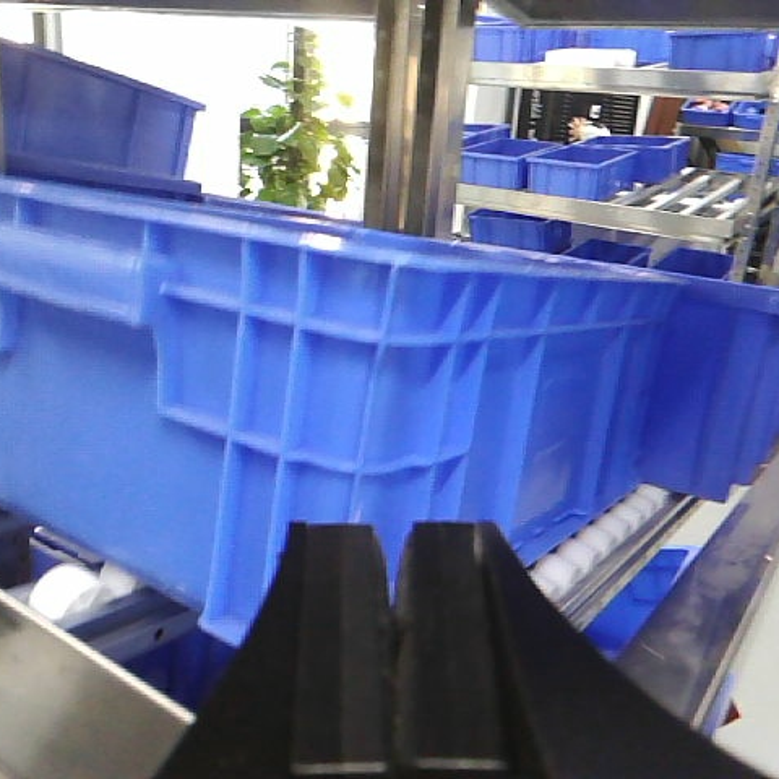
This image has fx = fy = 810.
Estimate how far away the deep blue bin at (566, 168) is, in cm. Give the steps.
Real size ≈ 37.5 cm
Edge pixels: (527, 164), (632, 177)
Apparent size = √((632 - 527)² + (177 - 164)²) = 106 px
Depth = focal length × real size / apparent size = 810 × 37.5 / 106 = 286.6 cm
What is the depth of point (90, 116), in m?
1.21
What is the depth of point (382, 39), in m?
0.86
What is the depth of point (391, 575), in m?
0.32
